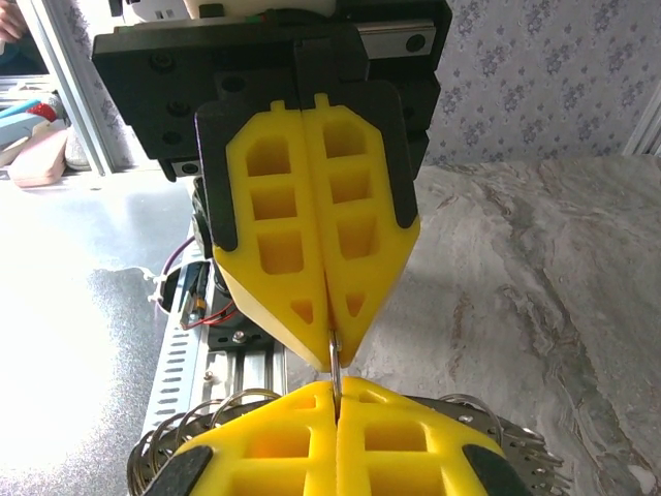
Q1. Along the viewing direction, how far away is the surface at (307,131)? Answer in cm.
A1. 10.0

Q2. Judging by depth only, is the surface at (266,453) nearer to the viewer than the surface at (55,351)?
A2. yes

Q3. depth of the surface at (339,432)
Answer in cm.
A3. 6.8

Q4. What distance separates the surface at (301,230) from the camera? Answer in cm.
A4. 9.6

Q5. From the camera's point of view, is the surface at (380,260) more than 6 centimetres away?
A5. yes

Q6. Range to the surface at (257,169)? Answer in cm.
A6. 10.2

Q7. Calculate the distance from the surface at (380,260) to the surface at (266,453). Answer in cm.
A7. 4.8

